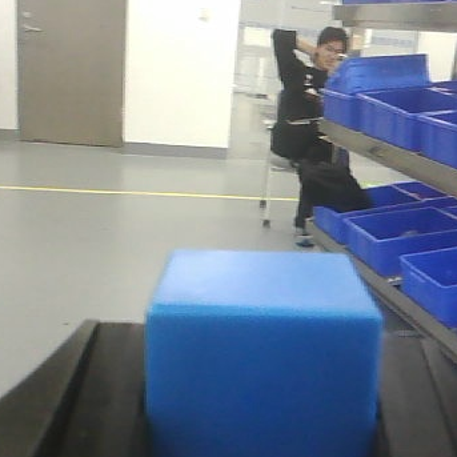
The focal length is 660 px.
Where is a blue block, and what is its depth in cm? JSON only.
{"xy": [264, 340], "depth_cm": 8.9}
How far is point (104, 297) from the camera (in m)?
2.725
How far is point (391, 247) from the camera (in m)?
2.647
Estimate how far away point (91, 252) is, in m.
3.209
